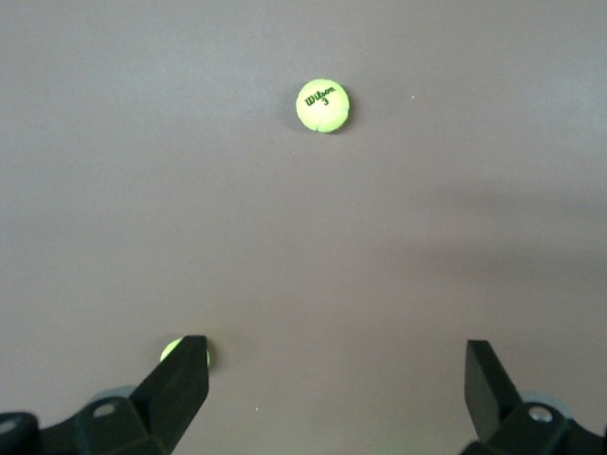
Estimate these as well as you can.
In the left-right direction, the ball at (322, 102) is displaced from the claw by 44mm to the left.
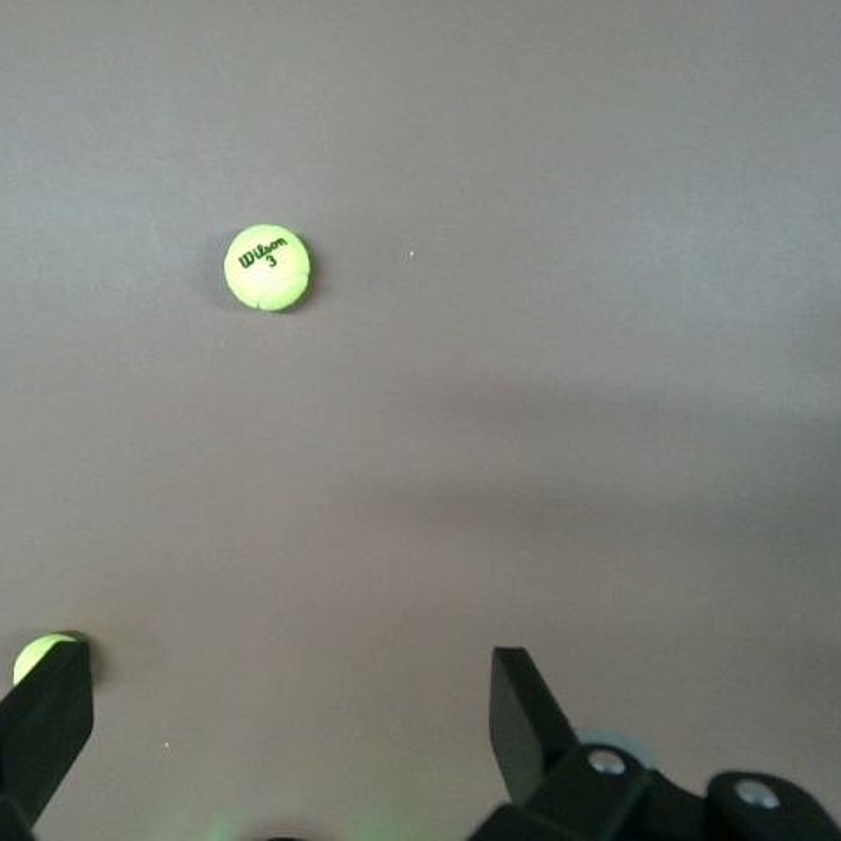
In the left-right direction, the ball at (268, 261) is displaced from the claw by 42mm to the left.
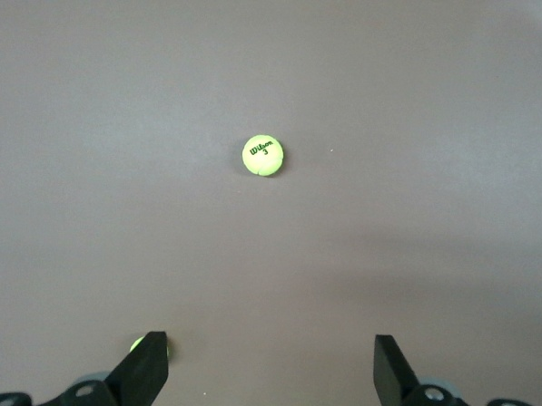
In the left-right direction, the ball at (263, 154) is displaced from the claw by 39mm to the left.
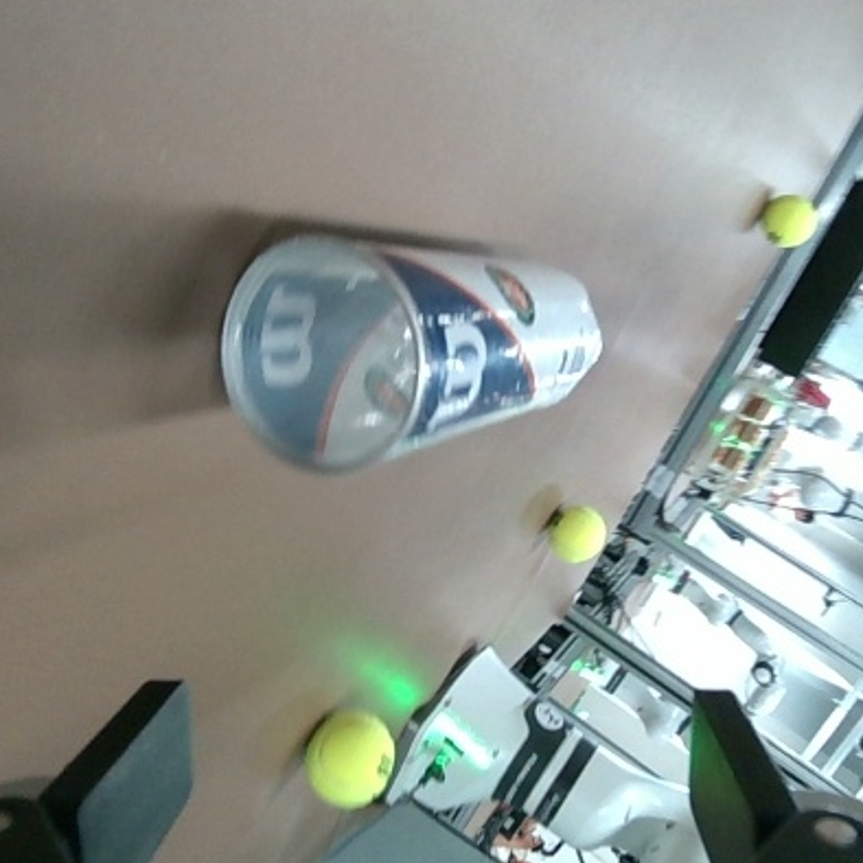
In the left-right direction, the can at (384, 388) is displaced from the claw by 25mm to the left.
